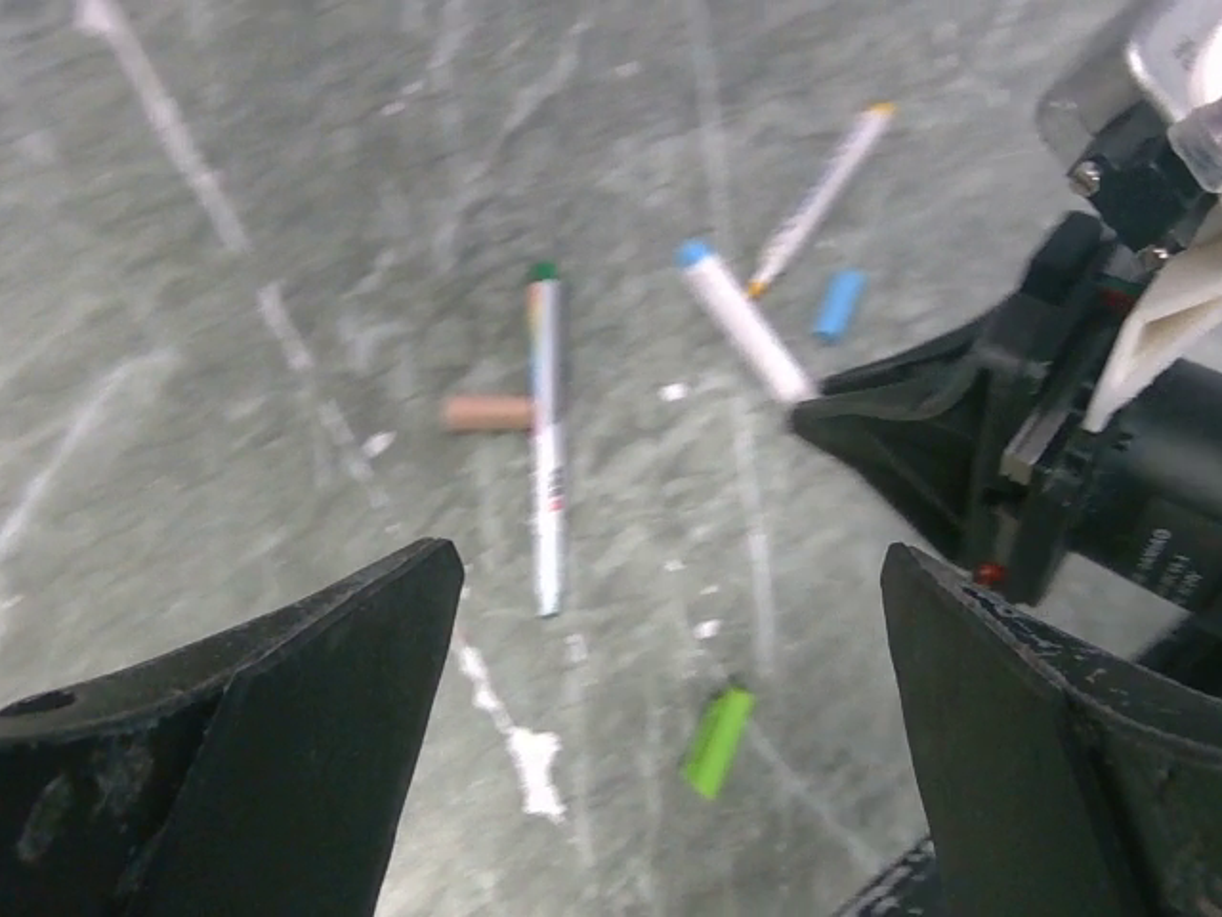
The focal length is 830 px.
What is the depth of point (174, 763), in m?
0.071
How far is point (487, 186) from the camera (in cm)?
30.7
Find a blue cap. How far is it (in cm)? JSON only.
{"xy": [846, 287], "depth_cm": 35.2}
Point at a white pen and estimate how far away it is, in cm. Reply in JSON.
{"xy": [873, 119], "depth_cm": 36.5}
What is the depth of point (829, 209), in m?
0.361
